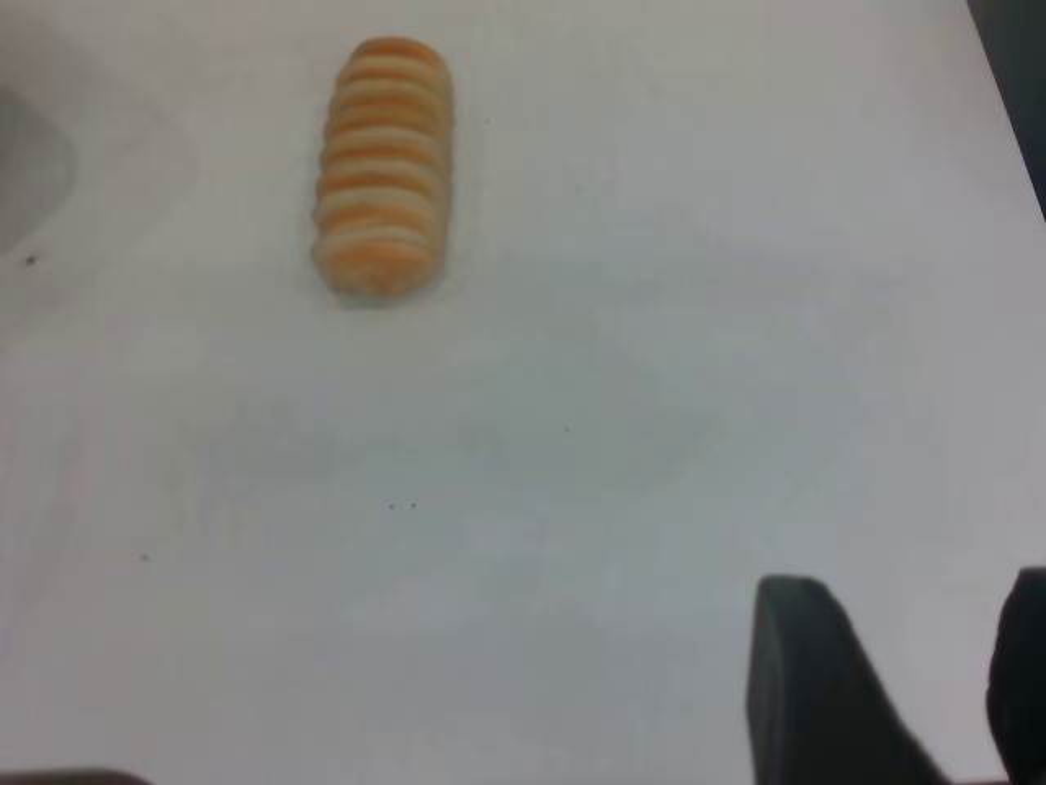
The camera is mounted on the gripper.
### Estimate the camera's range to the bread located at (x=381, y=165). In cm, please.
47.6

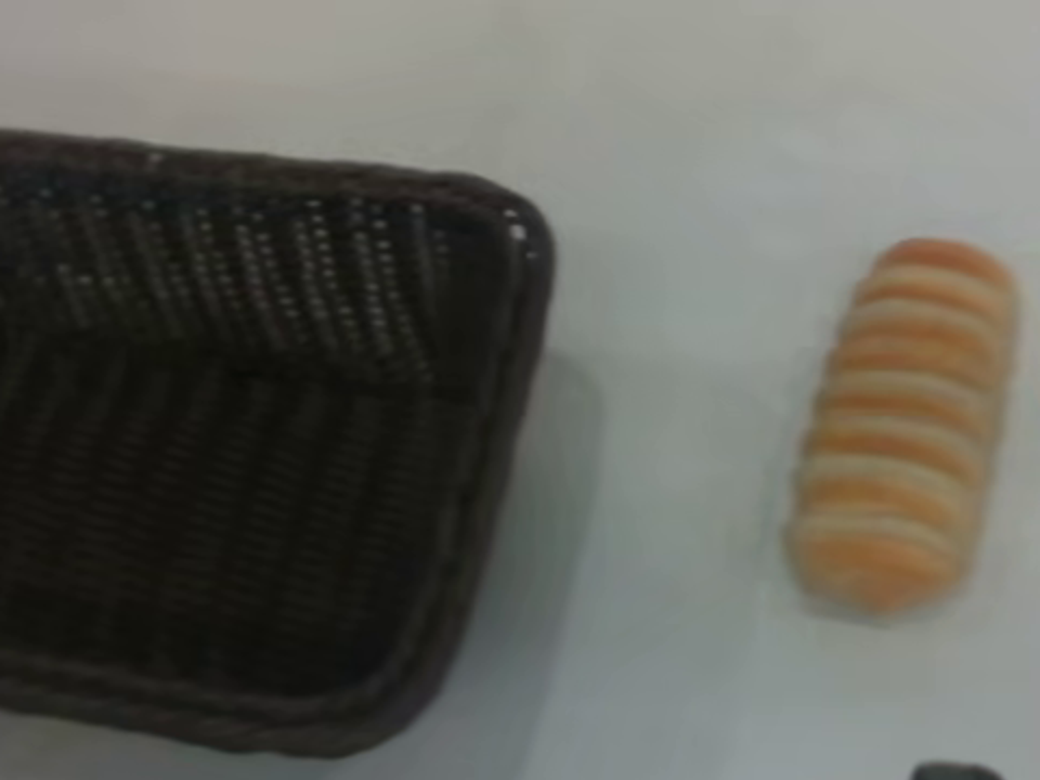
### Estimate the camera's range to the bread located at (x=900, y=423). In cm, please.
44.0

